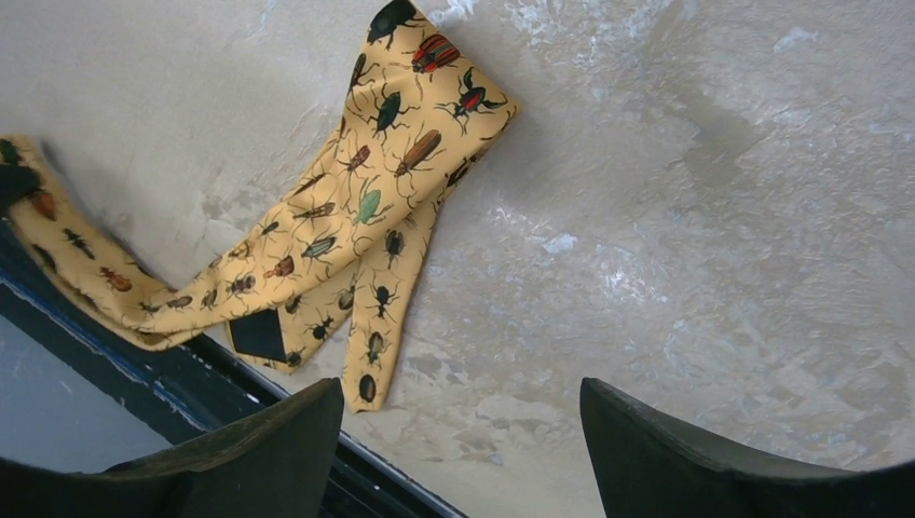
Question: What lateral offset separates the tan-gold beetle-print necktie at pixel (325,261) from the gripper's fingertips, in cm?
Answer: Something like 6.7 cm left.

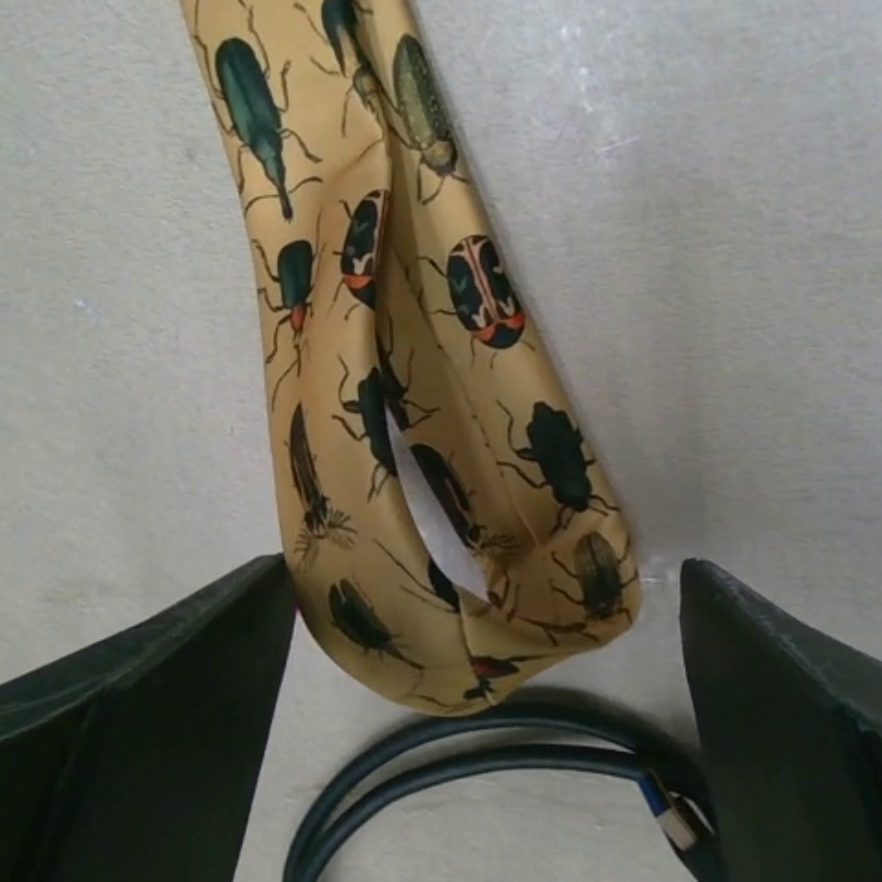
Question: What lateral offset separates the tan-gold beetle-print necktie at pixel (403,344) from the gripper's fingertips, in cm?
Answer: Something like 1.7 cm left.

